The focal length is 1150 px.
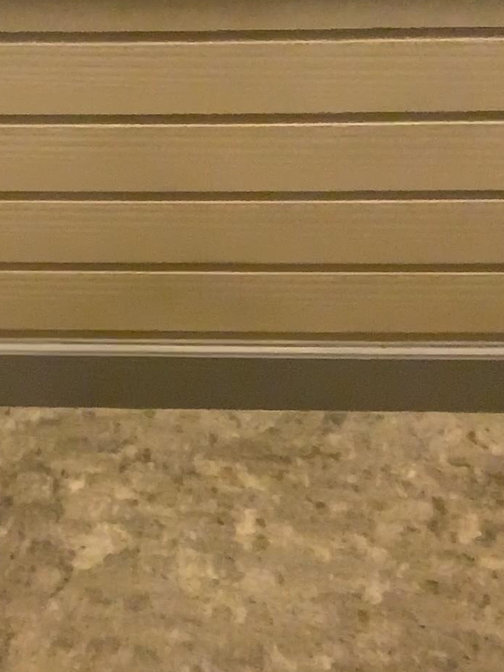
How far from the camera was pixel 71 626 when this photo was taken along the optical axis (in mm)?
3579

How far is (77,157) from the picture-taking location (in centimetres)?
453

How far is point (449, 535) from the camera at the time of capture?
13.5ft

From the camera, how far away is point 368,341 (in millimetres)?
4880

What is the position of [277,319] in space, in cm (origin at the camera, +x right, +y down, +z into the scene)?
(10, -7, 484)

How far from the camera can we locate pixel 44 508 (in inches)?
166

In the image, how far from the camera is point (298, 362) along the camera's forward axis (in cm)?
491

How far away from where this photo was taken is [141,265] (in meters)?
4.73

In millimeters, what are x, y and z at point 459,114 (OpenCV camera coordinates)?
(784, -835, 4483)

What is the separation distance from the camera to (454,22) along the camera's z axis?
434 centimetres

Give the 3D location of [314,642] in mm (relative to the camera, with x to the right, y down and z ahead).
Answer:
(195, 957, 3556)

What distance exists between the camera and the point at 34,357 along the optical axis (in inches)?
192
